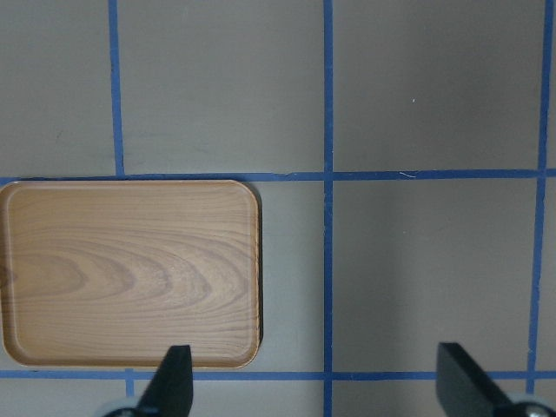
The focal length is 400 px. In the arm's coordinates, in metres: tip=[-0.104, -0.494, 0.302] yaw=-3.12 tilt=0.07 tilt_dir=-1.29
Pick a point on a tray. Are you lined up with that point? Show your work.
Tray: pixel (120, 271)
Going straight down, the gripper lands at: (298, 247)
Gap right in the image ≈ -0.214 m
Gap up in the image ≈ -0.024 m
Image right, in the arm's axes = (cos(yaw), sin(yaw)) = (cos(-3.12), sin(-3.12)) = (-1.000, -0.022)
Image up, in the arm's axes = (-sin(yaw), cos(yaw)) = (0.022, -1.000)
Move = gap right × image right + gap up × image up = -0.214 × (-1.000, -0.022) + (-0.024) × (0.022, -1.000) = (0.213, 0.029) m
Goal = tip + move = (-0.104, -0.494) + (0.213, 0.029) = (0.109, -0.465) m
Length of the move = √(0.213² + 0.029²) = 0.215 m
Lined up (within 0.02 m)? 0.215 ≥ 0.02, so no
